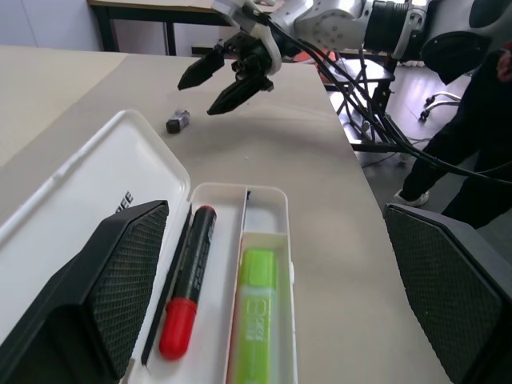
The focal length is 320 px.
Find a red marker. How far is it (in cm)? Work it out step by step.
Position in the image: (182, 307)
Edge pixels: (177, 280), (201, 285)
Size in the image = √((201 − 177)² + (285 − 280)²) = 25 px
Real size ≈ 1.5 cm
Depth = focal length × real size ÷ size in the image = 320 × 1.5 ÷ 25 = 19.2 cm
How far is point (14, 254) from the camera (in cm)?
13.0
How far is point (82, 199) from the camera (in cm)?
16.8
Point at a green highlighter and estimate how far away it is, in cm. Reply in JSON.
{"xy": [253, 359], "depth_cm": 16.1}
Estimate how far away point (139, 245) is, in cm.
7.8
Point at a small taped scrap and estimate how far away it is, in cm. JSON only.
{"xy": [180, 119], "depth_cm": 37.6}
